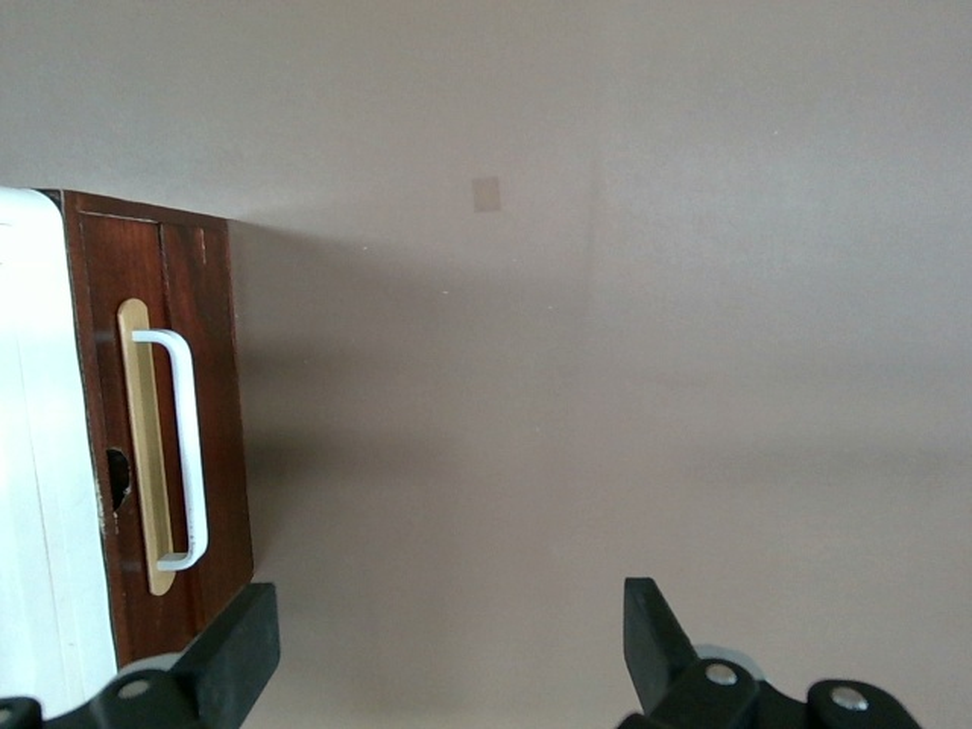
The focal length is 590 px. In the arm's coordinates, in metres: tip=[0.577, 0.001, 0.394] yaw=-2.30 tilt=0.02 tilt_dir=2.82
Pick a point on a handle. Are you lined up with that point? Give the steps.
Handle: at (190, 447)
Going straight down, the gripper lands at: (471, 353)
Offset right in the image: about -0.194 m
Offset up in the image: about -0.041 m
Image right, in the arm's axes = (cos(yaw), sin(yaw)) = (cos(-2.30), sin(-2.30)) = (-0.666, -0.746)
Image up, in the arm's axes = (-sin(yaw), cos(yaw)) = (0.746, -0.666)
Move = offset right * image right + offset up * image up = -0.194 * (-0.666, -0.746) + (-0.041) * (0.746, -0.666) = (0.099, 0.172) m
Target = tip + move = (0.577, 0.001) + (0.099, 0.172) = (0.676, 0.173) m
Length of the move = sqrt(0.099^2 + 0.172^2) = 0.198 m
Lined up (within 0.02 m)? 0.198 >= 0.02, so no
